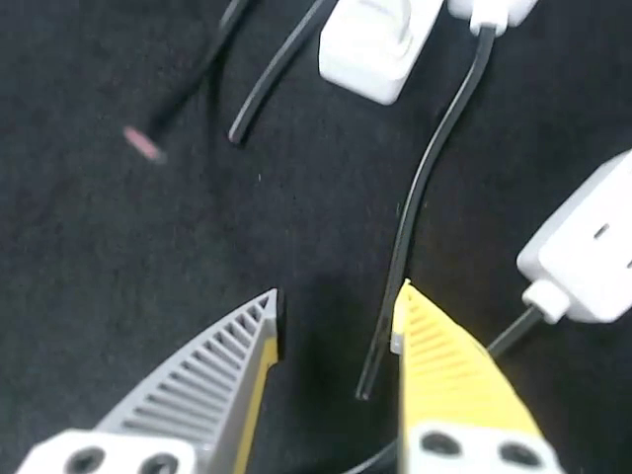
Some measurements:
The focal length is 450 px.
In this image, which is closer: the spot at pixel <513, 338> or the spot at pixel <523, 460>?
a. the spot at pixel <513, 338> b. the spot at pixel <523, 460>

b

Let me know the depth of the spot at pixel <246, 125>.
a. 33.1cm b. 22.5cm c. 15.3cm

c

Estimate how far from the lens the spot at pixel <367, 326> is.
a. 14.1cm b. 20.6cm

a

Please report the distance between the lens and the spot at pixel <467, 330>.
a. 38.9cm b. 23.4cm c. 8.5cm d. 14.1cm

d

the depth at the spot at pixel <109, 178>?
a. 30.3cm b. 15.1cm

b

